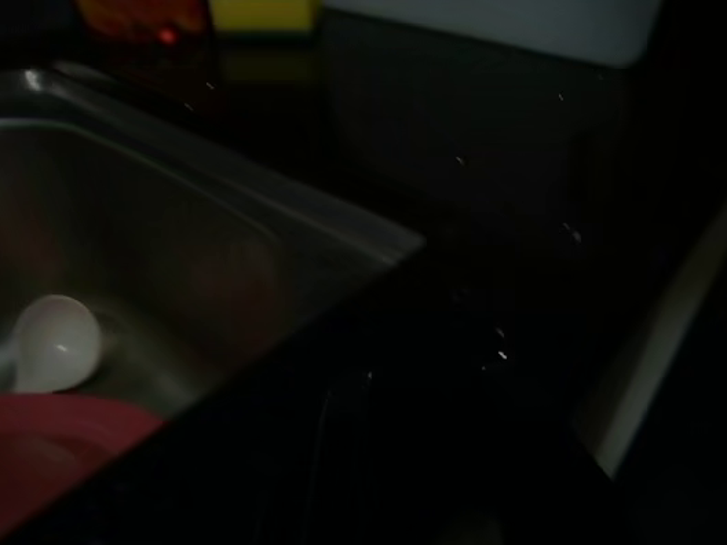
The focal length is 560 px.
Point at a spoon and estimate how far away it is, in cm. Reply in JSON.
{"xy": [57, 342], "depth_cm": 43.4}
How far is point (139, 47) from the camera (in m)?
0.410
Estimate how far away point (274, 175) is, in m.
0.261
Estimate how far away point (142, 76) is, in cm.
37.5
